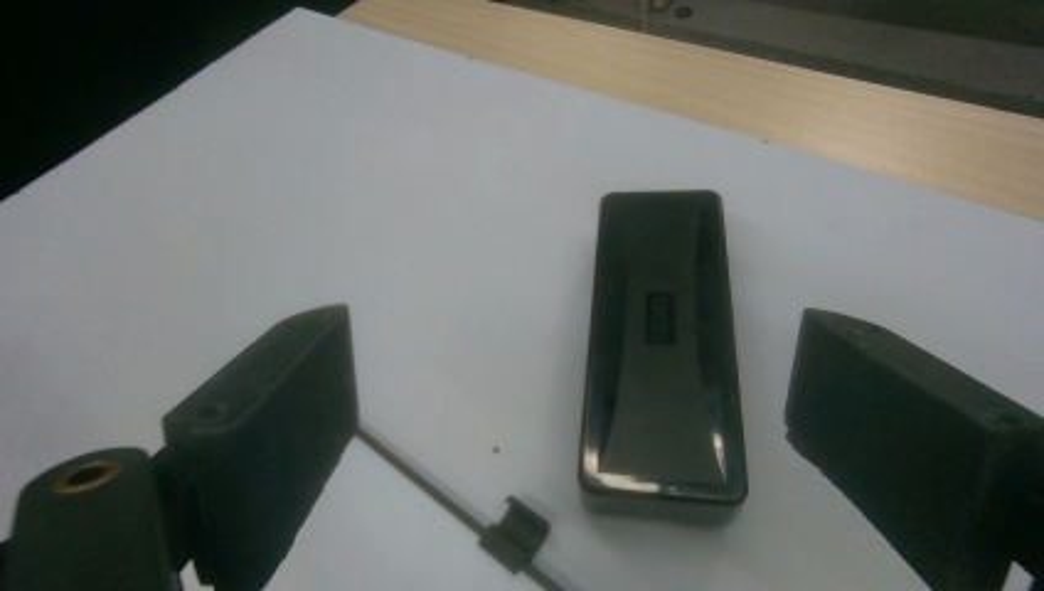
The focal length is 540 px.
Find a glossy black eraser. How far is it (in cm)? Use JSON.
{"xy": [661, 437], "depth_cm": 16.8}
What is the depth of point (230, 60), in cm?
41.8
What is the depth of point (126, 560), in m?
0.04
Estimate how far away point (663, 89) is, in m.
0.34
